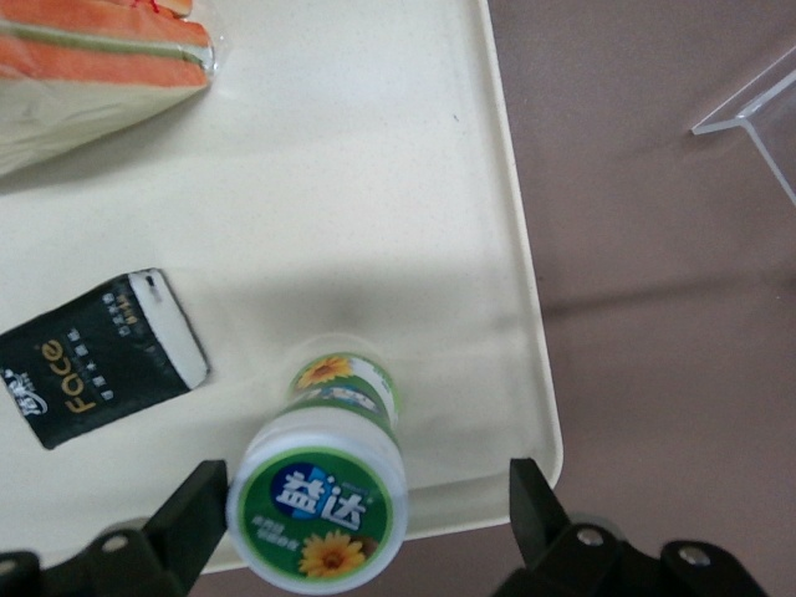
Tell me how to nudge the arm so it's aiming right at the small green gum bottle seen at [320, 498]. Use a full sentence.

The gripper is lined up with the small green gum bottle seen at [320, 498] once it moves 14 millimeters to the left and 1 millimeter down.

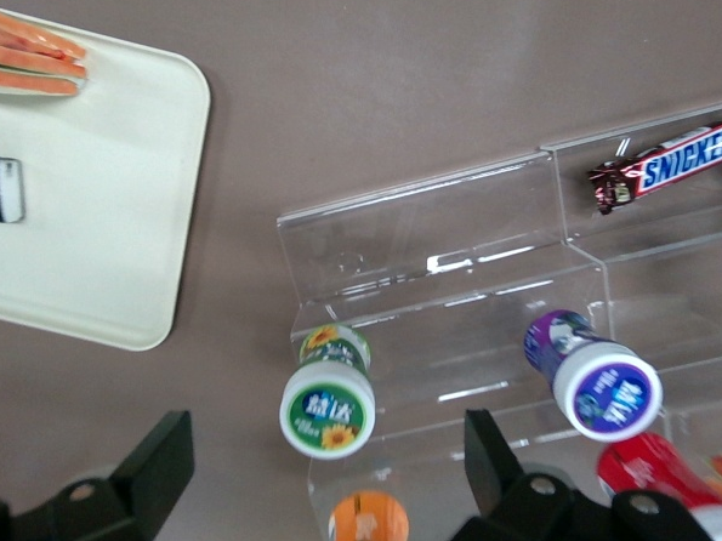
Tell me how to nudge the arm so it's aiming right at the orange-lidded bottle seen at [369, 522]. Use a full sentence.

The gripper is lined up with the orange-lidded bottle seen at [369, 522] once it moves 14 millimeters to the right and 120 millimeters down.

